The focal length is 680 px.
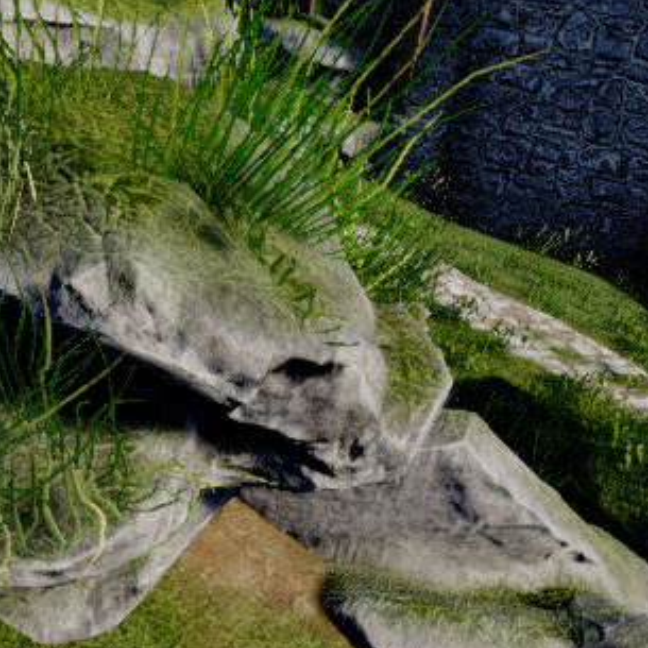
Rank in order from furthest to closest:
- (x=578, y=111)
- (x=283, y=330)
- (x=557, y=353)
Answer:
(x=578, y=111), (x=557, y=353), (x=283, y=330)

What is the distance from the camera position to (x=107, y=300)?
5.43ft

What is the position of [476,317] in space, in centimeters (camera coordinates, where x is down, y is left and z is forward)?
(-4, -213, 1037)

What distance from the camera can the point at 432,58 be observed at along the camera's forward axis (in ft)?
60.0

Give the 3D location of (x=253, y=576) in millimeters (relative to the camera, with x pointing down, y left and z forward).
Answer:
(1077, 303, 2780)

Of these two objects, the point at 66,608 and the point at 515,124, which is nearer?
the point at 66,608

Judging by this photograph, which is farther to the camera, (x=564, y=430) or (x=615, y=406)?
(x=615, y=406)

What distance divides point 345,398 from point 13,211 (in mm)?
1098

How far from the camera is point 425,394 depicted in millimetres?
2352

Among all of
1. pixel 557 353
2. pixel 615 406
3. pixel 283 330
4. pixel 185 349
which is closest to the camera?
pixel 185 349

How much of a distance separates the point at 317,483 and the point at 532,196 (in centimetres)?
1845

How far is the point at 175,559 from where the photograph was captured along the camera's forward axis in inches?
92.9

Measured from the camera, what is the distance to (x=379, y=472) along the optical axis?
7.31 ft

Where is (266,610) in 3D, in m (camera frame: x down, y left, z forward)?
(1.18, 0.24, 2.67)

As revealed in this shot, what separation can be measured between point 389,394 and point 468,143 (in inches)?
719

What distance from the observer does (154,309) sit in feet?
5.49

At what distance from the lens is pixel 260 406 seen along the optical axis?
6.60 feet

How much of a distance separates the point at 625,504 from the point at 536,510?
4897mm

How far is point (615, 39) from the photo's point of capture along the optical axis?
17.3 metres

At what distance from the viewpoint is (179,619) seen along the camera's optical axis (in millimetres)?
2361

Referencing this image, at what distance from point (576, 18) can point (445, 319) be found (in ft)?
35.4

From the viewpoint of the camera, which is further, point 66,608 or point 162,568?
point 162,568

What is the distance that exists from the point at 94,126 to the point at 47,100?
0.67ft
